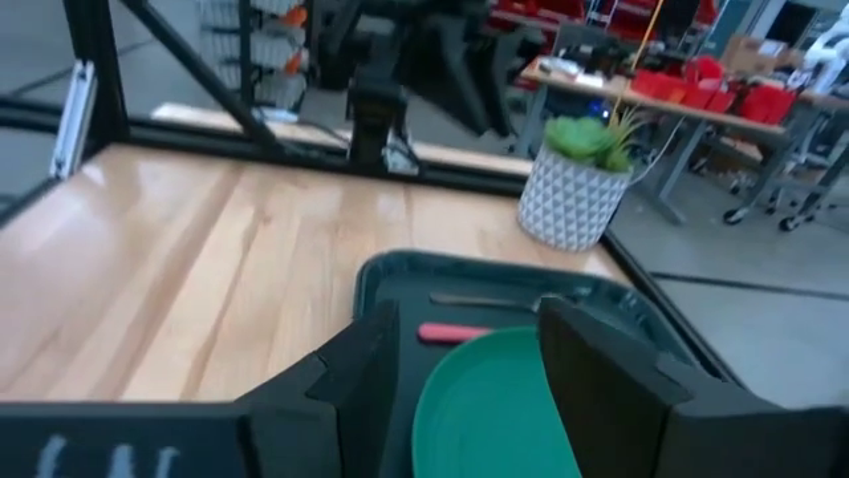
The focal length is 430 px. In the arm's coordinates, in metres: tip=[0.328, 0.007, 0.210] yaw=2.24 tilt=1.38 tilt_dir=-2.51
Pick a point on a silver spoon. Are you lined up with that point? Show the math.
Silver spoon: at (480, 304)
Where the gripper would land if lowered vertically: below the picture
Gap right in the picture ~ 0.092 m
Gap up in the picture ~ 0.281 m
Picture right, in the arm's axes = (cos(yaw), sin(yaw)) = (cos(2.24), sin(2.24)) = (-0.620, 0.784)
Picture up, in the arm's axes = (-sin(yaw), cos(yaw)) = (-0.784, -0.620)
Move = gap right * picture right + gap up * picture up = 0.092 * (-0.620, 0.784) + 0.281 * (-0.784, -0.620) = (-0.277, -0.102) m
Target = tip + move = (0.328, 0.007) + (-0.277, -0.102) = (0.051, -0.095) m
Length of the move = sqrt((-0.277)**2 + (-0.102)**2) = 0.295 m
Lined up (within 0.02 m)? 0.295 >= 0.02, so no
